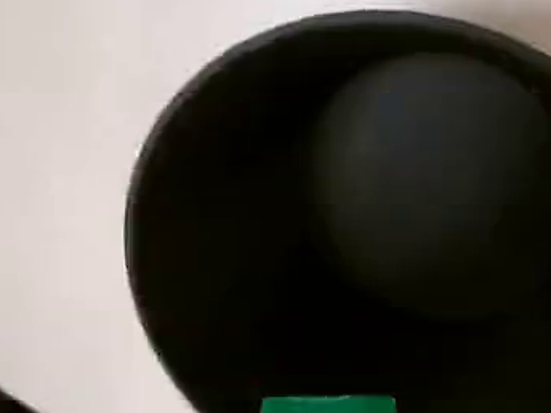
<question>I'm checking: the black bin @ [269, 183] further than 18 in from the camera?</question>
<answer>No.</answer>
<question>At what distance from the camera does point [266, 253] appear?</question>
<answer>I'd estimate 215 mm.</answer>
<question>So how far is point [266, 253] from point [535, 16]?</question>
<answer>Estimated: 123 mm.</answer>
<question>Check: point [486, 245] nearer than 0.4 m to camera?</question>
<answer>Yes.</answer>
